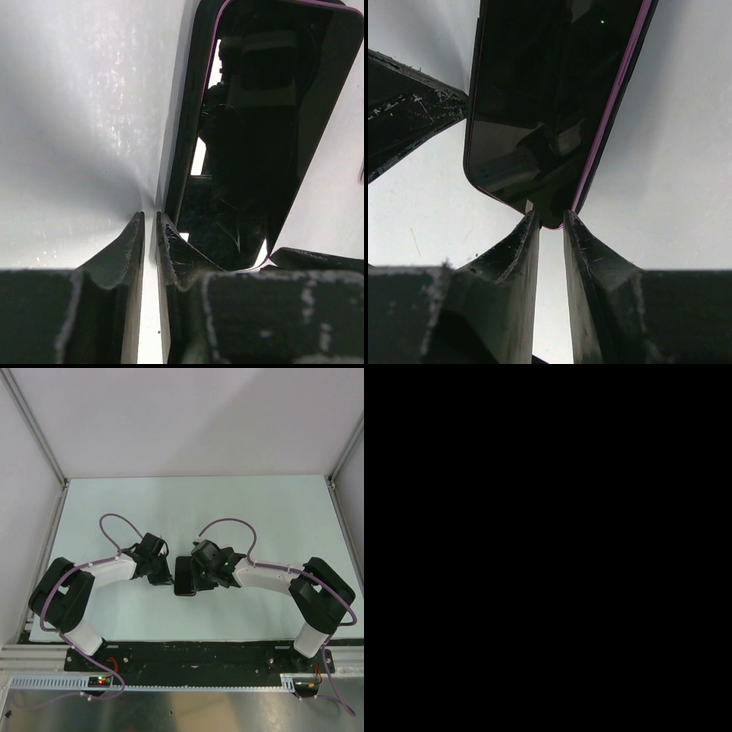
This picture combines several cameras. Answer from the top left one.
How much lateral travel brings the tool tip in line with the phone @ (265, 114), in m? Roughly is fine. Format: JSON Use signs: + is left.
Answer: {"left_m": -0.05}
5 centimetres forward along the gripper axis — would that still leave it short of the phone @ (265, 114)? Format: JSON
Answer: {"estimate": false}
